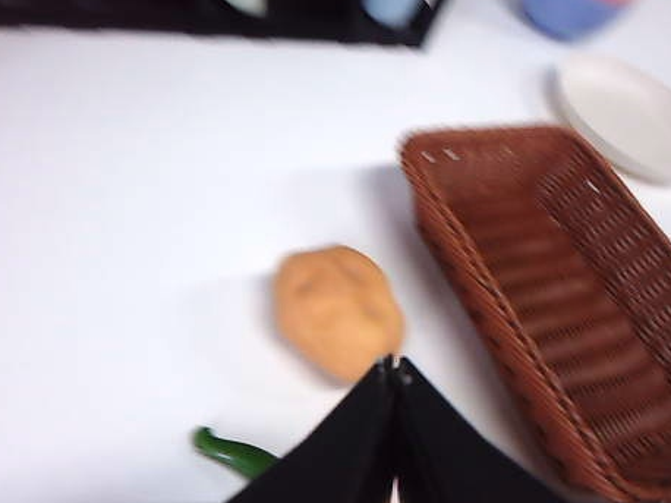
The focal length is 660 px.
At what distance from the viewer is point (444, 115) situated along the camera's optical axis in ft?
2.019

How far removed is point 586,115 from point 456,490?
0.688 m

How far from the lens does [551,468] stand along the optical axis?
394 millimetres

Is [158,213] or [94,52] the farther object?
[94,52]

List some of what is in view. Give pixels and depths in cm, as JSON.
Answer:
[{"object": "potato", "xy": [340, 310], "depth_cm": 35.9}, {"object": "white plate", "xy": [635, 115], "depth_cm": 73.6}]

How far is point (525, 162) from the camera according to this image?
523mm

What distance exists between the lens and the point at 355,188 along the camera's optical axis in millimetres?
512

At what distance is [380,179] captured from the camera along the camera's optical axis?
1.732 ft

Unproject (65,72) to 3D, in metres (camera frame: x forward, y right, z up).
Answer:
(0.494, -0.191, 0.127)

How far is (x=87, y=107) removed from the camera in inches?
18.83

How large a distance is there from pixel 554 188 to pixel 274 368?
0.935 feet

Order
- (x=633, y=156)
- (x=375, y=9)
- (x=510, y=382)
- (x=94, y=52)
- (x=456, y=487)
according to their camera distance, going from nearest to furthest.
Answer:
(x=456, y=487)
(x=510, y=382)
(x=94, y=52)
(x=375, y=9)
(x=633, y=156)

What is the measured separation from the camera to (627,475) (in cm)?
38.8

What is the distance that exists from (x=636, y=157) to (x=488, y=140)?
27.6cm

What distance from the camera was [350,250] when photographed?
15.61 inches

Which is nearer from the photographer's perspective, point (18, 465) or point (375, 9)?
point (18, 465)

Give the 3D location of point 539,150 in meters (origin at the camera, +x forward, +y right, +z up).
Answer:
(0.520, 0.163, 0.081)

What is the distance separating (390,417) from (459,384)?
32.8 centimetres
